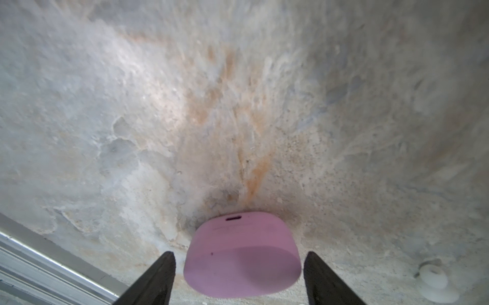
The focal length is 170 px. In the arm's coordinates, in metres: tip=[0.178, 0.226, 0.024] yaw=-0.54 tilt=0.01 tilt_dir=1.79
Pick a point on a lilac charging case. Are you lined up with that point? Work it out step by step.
Lilac charging case: at (238, 232)
Where the gripper would land: (237, 259)
Error right in the image ~ 0.001 m
Error up in the image ~ 0.022 m
Image right, in the arm's axes = (cos(yaw), sin(yaw)) = (cos(-0.54), sin(-0.54)) = (0.858, -0.514)
Image up, in the arm's axes = (-sin(yaw), cos(yaw)) = (0.514, 0.858)
Move = error right * image right + error up * image up = 0.001 * (0.858, -0.514) + 0.022 * (0.514, 0.858) = (0.012, 0.018) m
New position = tip + move = (0.178, 0.226) + (0.012, 0.018) = (0.190, 0.244) m
Distance to move = sqrt(0.012**2 + 0.018**2) = 0.022 m
Lined up (within 0.02 m)? 0.022 >= 0.02, so no
